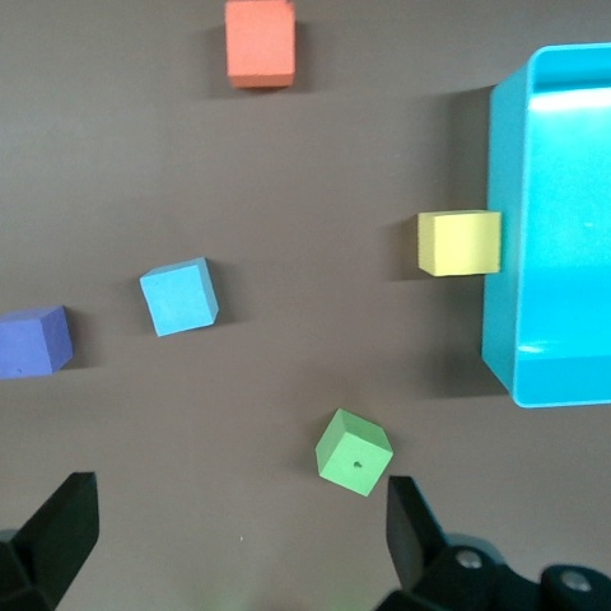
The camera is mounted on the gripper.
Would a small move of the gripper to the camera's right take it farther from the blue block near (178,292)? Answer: Yes.
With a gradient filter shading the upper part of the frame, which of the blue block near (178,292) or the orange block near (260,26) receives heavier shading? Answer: The orange block.
